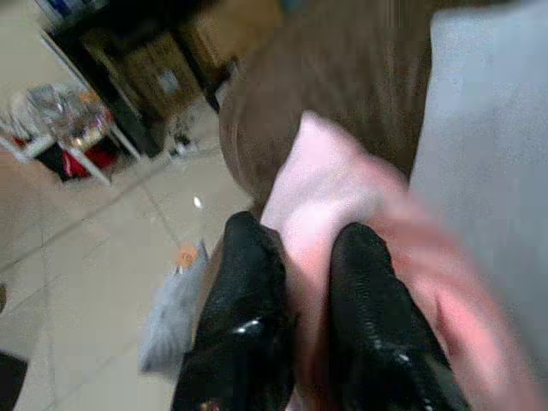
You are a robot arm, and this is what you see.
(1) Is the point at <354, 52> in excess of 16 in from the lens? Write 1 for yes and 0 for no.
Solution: 1
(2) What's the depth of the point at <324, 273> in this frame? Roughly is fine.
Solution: The camera's distance to the point at <324, 273> comes out to 3 in.
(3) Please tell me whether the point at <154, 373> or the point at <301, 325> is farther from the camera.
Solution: Out of the point at <154, 373> and the point at <301, 325>, the one further from the camera is the point at <154, 373>.
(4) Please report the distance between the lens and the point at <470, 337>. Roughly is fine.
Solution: Relative to the camera, the point at <470, 337> sits at a depth of 3 in.
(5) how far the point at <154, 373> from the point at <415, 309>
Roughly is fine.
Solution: Measured point to point, the point at <154, 373> and the point at <415, 309> are 26 in apart.
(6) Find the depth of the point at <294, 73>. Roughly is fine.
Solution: The photo places the point at <294, 73> at a depth of 22 in.
